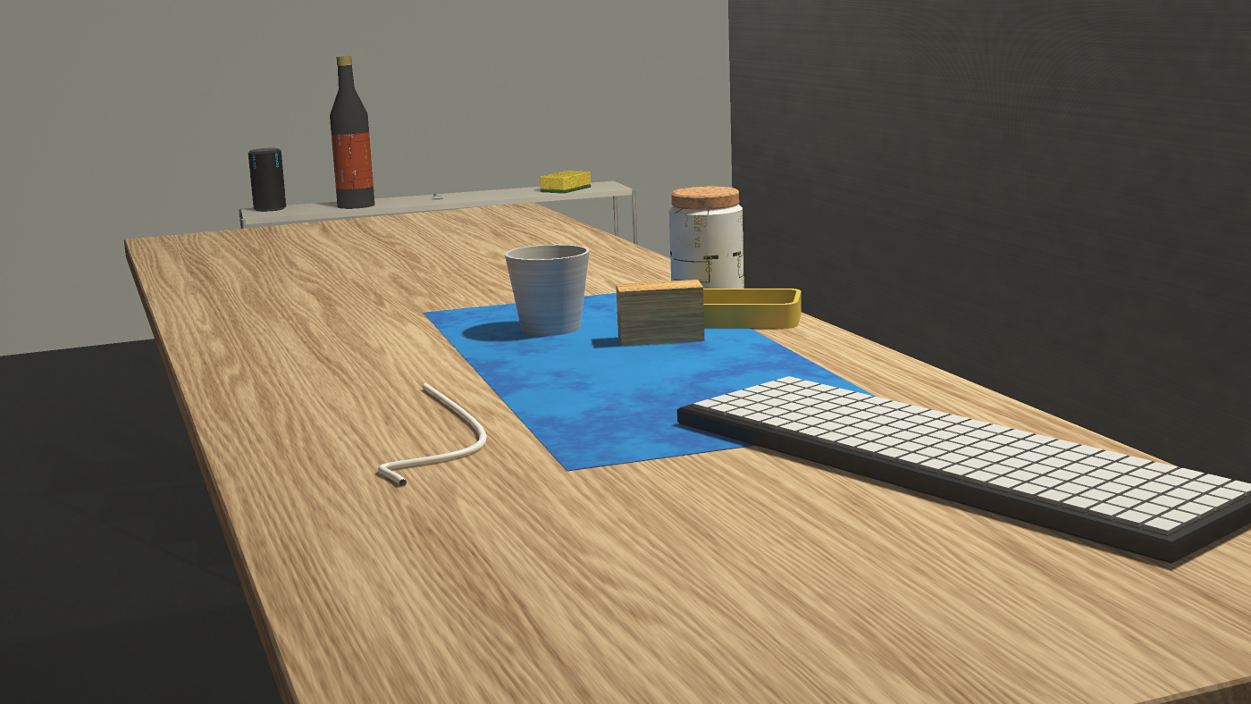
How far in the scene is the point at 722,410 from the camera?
119.7 centimetres

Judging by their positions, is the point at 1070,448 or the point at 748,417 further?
the point at 748,417

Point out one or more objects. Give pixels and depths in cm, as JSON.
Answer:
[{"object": "keyboard", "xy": [986, 465], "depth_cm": 104.2}, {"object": "tray", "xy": [751, 307], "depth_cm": 153.7}]

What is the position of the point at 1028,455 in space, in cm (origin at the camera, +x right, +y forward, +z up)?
(28.1, 106.0, -7.2)

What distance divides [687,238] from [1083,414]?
20.57 inches

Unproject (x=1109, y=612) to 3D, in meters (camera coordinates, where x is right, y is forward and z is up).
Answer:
(0.269, 0.844, -0.145)

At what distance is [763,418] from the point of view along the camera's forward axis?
1171 mm

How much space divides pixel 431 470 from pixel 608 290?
652 mm

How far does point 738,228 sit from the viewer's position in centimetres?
163.4

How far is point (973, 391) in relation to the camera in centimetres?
128.6

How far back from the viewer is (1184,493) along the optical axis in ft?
3.192

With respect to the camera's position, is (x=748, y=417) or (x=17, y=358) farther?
(x=17, y=358)

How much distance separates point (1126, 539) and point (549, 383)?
581 millimetres

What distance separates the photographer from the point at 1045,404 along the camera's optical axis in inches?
72.10

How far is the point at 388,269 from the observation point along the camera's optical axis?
1.940 meters

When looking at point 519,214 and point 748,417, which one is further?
point 519,214

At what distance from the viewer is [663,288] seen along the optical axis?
148.4 centimetres

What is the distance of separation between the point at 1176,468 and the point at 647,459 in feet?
1.222
